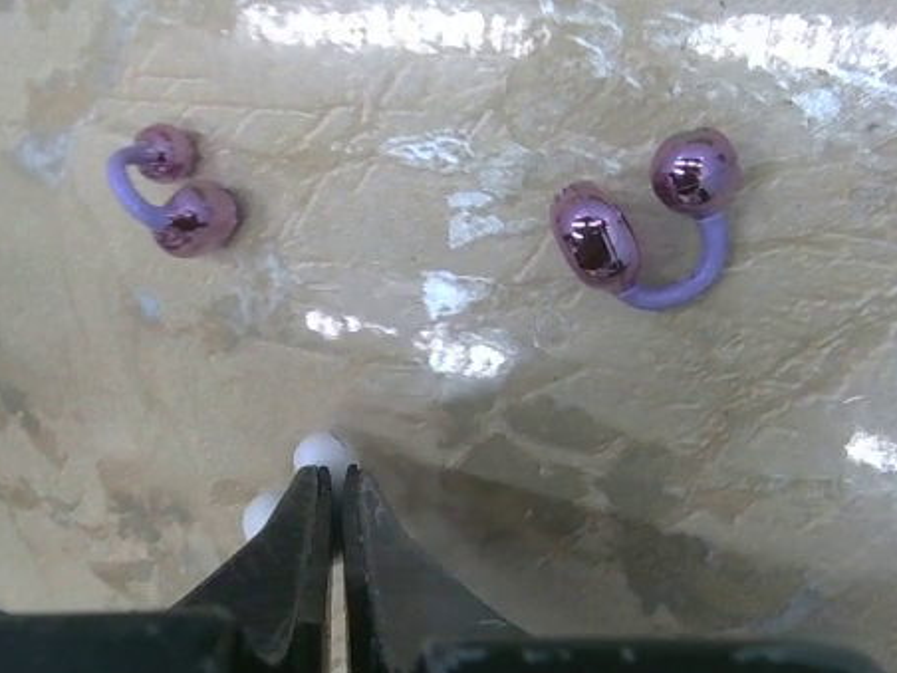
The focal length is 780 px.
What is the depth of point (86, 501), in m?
0.214
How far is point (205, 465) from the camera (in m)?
0.190
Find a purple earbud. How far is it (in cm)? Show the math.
Pixel: (197, 221)
Opposite edges: (134, 143), (211, 249)
Apparent size = √((211 - 134)² + (249 - 143)²) = 131 px
Physical size ≈ 2.6 cm
Distance from the camera = focal length × physical size / apparent size = 780 × 2.6 / 131 = 15.5 cm
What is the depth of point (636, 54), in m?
0.125
